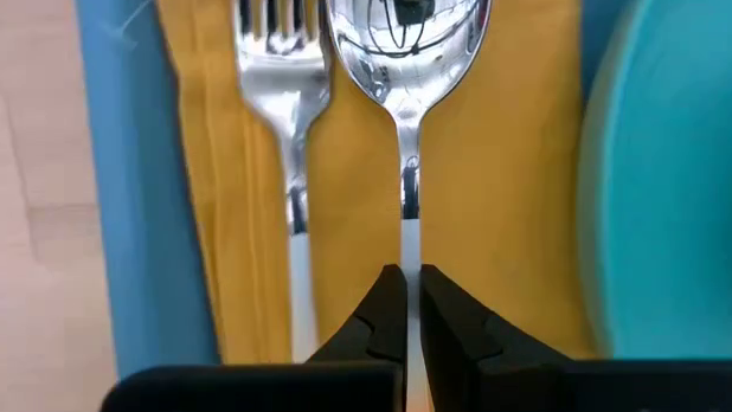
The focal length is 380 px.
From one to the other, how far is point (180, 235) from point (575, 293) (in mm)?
125

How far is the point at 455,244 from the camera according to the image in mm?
121

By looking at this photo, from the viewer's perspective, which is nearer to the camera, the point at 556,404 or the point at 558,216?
the point at 556,404

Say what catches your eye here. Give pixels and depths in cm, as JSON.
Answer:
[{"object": "napkin", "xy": [498, 172], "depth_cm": 12.1}, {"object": "fork", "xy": [283, 65], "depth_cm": 10.5}, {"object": "spoon", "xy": [405, 53], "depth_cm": 10.3}]

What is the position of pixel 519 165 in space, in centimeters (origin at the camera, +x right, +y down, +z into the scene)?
(4.9, -1.3, 12.2)

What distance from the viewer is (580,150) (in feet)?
0.397

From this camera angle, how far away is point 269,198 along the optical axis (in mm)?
109

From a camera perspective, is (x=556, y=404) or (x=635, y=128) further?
(x=635, y=128)

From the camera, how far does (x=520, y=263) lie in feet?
0.406

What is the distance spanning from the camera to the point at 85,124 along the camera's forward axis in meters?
0.107

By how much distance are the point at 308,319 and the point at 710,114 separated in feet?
0.492

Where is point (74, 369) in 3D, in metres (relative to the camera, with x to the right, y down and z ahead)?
(-0.083, 0.046, 0.107)

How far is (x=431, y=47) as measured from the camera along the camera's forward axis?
0.103 metres

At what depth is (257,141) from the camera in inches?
4.25

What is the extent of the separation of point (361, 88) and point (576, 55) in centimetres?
7.2

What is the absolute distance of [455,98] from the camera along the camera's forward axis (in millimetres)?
118

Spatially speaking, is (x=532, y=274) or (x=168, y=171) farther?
(x=532, y=274)

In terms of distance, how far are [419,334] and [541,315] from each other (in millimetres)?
56
